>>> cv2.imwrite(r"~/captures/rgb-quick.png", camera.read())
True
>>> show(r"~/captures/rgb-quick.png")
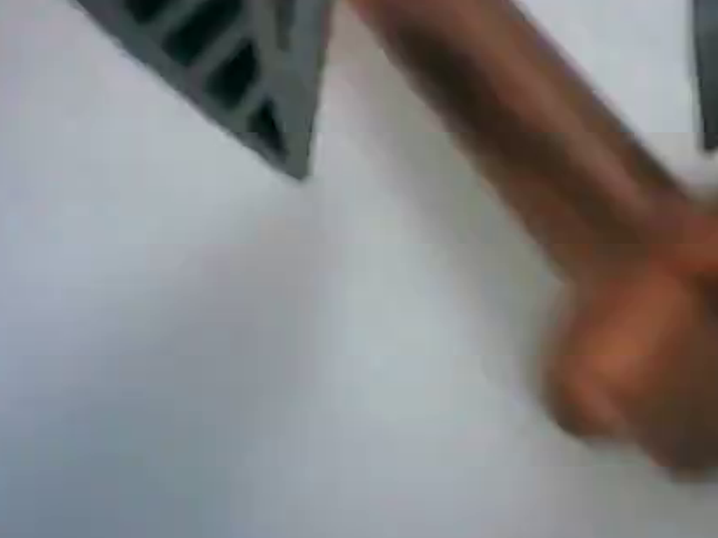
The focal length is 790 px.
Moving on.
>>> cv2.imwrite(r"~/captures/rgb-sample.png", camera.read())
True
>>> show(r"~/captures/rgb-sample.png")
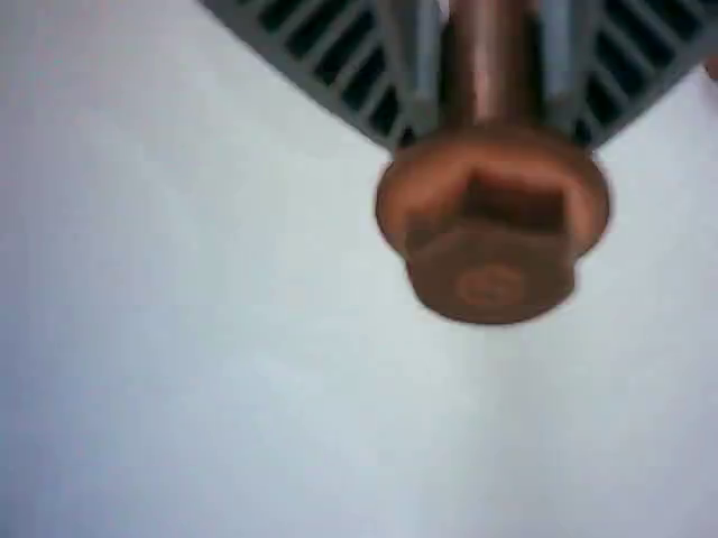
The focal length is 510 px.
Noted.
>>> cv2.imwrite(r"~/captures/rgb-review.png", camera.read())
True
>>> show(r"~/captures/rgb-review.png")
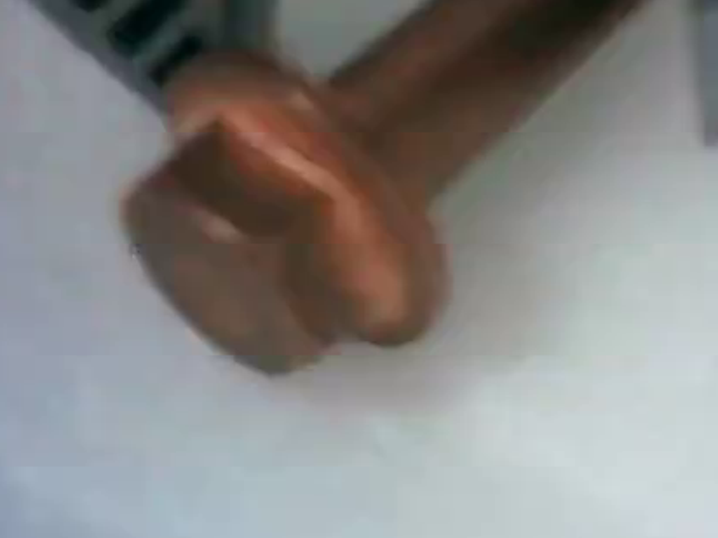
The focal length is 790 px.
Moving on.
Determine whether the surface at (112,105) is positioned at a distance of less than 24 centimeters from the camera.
Yes

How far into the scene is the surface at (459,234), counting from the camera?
13.0 centimeters

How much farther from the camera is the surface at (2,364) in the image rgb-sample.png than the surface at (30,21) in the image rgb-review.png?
8.0 centimeters

